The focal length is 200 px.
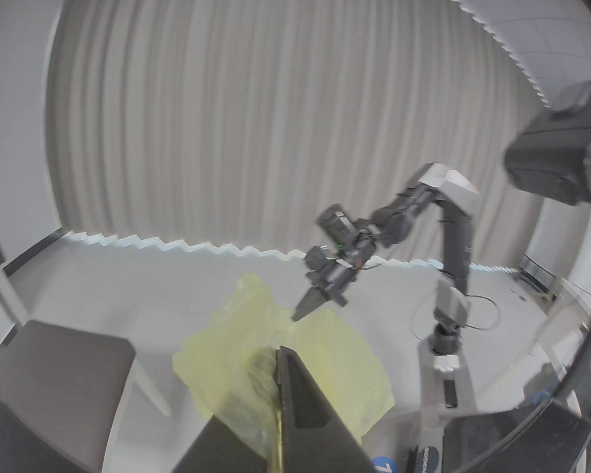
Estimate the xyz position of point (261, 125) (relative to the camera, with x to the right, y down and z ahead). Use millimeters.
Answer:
(-208, -735, 1216)

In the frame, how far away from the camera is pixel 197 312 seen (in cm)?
93.1

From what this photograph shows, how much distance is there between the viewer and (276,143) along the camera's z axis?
128.1cm

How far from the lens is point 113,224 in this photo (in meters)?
1.242

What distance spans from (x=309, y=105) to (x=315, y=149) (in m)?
0.301

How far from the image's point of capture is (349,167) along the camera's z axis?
1399mm

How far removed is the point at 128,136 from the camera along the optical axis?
104.7 centimetres

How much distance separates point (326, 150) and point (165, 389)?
5.225ft

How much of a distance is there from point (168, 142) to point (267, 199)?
0.839 m

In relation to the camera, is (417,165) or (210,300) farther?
(417,165)

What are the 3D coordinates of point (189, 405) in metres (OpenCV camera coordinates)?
(-0.368, 0.618, 0.516)

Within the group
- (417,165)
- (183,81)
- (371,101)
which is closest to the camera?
(183,81)

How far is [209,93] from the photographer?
1.079 metres

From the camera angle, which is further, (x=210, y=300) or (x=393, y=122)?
(x=393, y=122)

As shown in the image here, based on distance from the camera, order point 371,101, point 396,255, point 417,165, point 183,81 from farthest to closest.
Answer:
1. point 396,255
2. point 417,165
3. point 371,101
4. point 183,81

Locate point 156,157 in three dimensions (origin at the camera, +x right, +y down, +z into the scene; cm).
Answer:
(-97.2, -57.9, 116.6)

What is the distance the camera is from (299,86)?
3.700ft

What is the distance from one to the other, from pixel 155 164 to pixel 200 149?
0.355 m

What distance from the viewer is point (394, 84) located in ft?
3.762

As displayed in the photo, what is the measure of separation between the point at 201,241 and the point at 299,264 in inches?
32.41

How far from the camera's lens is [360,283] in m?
1.488

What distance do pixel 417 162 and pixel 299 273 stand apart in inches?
50.16

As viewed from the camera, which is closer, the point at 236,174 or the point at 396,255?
the point at 236,174
